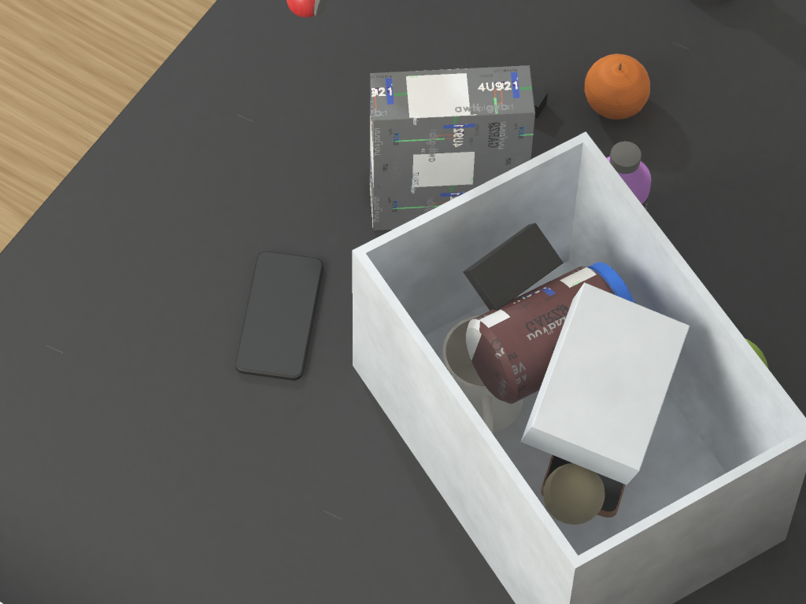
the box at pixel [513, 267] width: 5 cm
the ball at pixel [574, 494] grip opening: 6 cm
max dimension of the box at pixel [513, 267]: 8 cm
